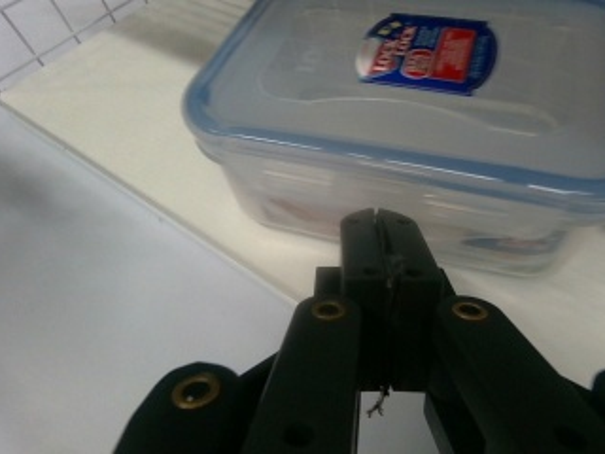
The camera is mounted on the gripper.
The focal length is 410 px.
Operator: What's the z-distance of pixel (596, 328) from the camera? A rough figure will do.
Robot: 5 inches or so.
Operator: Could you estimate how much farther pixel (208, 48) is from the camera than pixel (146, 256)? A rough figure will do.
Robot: The gap is 2 inches.
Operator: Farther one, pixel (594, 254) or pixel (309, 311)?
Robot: Pixel (594, 254), it's more distant.
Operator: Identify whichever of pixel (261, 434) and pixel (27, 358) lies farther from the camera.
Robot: Pixel (27, 358) is more distant.
